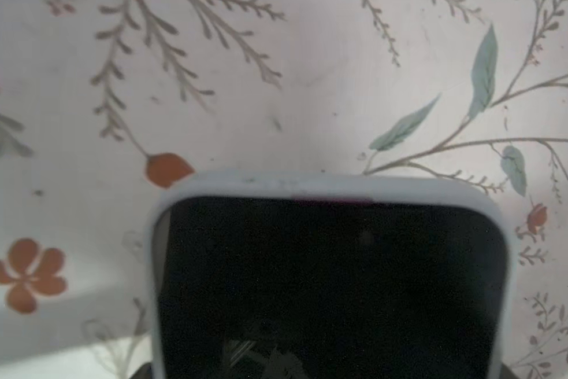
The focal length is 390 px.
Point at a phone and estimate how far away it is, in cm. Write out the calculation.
Position in the image: (326, 313)
Opposite edges: (153, 342), (500, 342)
Apparent size = 500 - 153 = 347 px
True size ~ 7.2 cm
Distance = focal length * true size / apparent size = 390 * 7.2 / 347 = 8.1 cm
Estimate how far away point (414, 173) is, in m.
0.132
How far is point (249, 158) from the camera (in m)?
0.108
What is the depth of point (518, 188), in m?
0.154
